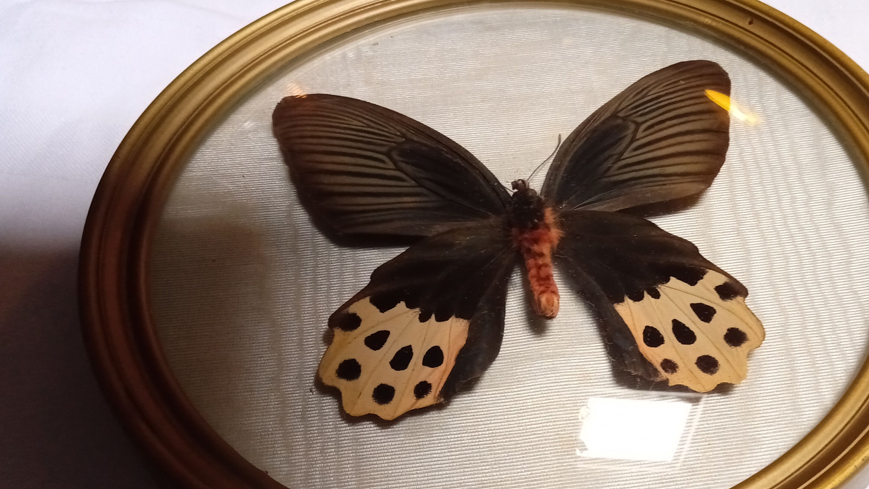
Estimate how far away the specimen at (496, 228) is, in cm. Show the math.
Edge pixels: (271, 127), (731, 87)
True span ≈ 9.7 cm
Apparent span = sqrt((731 - 271)^2 + (127 - 87)^2) = 462 px
Focal length ≈ 910 px
Depth = focal length * true span / apparent span = 910 * 9.7 / 462 = 19.1 cm
